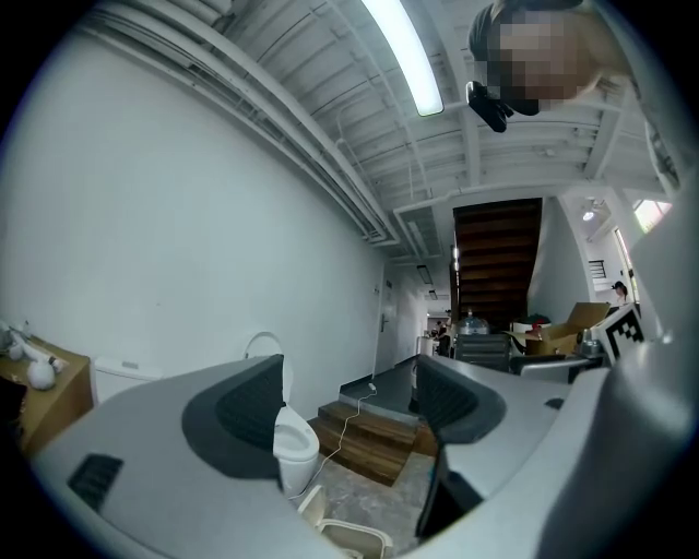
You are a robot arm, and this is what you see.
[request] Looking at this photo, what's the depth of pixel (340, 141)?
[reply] 3.7 feet
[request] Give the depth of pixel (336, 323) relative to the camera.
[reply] 6.0 feet
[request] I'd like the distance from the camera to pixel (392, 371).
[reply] 9.8 feet
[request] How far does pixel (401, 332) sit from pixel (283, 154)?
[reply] 12.9 feet
